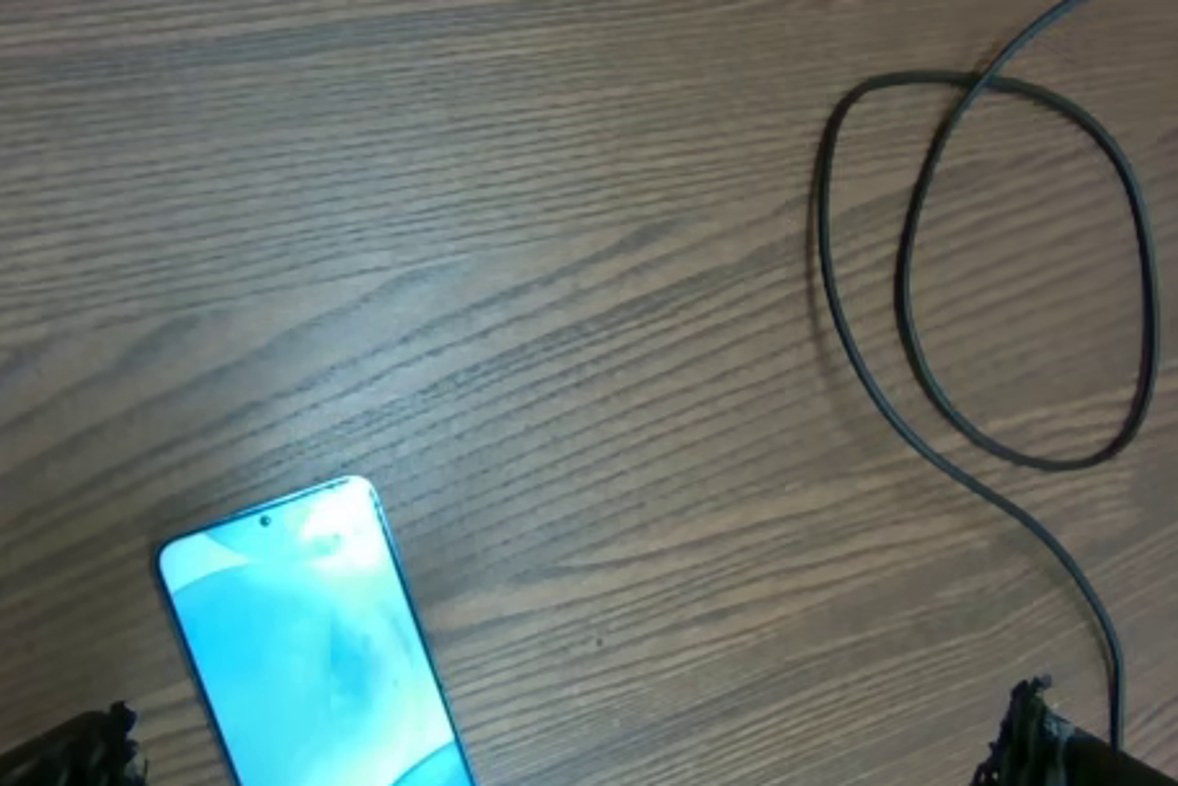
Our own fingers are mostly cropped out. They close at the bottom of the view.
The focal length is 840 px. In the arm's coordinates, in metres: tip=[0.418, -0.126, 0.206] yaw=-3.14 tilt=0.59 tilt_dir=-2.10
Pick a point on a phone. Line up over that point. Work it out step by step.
Phone: at (293, 608)
Going straight down, the gripper lands at: (345, 586)
Gap right in the picture: about -0.018 m
Gap up in the picture: about -0.007 m
Picture right, in the arm's axes = (cos(yaw), sin(yaw)) = (cos(-3.14), sin(-3.14)) = (-1.000, -0.002)
Picture up, in the arm's axes = (-sin(yaw), cos(yaw)) = (0.002, -1.000)
Move = gap right * picture right + gap up * picture up = -0.018 * (-1.000, -0.002) + (-0.007) * (0.002, -1.000) = (0.018, 0.007) m
Goal = tip + move = (0.418, -0.126) + (0.018, 0.007) = (0.436, -0.119) m
Length of the move = sqrt(0.018^2 + 0.007^2) = 0.019 m
Lined up before moving (within 0.02 m)? 0.019 < 0.02, so yes
